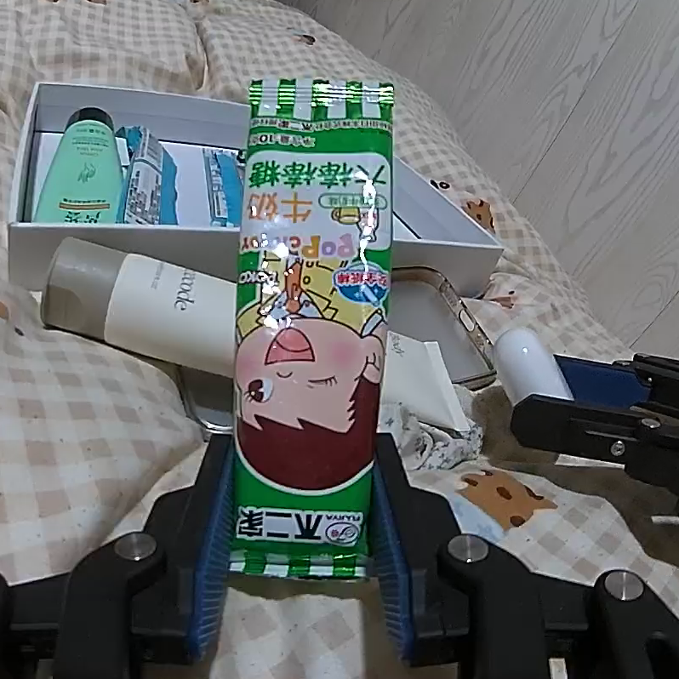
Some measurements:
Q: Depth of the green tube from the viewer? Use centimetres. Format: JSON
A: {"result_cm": 25.1}
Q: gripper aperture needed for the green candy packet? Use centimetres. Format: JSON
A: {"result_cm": 3.1}
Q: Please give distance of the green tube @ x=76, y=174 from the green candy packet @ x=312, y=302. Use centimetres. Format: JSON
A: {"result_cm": 20.1}
